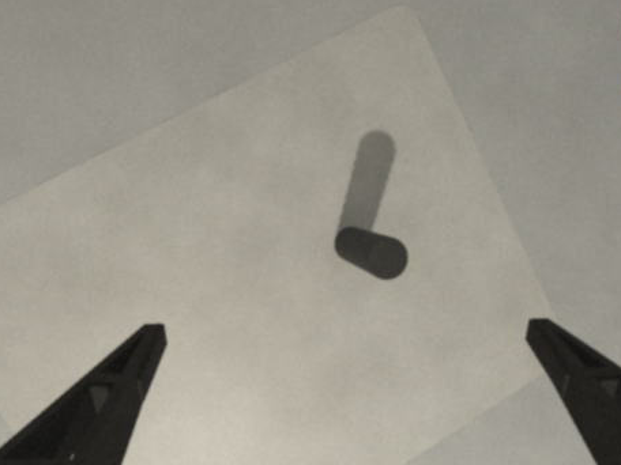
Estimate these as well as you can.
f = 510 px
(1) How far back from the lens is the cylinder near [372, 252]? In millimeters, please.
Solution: Its depth is about 282 millimetres.
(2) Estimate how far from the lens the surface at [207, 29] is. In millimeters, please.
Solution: About 330 millimetres from the camera.
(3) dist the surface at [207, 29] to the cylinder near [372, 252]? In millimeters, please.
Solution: That's roughly 181 millimetres.
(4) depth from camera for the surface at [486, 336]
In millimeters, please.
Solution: Maybe 386 millimetres.
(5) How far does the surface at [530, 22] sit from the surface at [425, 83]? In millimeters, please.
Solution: Looks like 94 millimetres.
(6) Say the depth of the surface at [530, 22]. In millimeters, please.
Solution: Roughly 372 millimetres from the viewpoint.
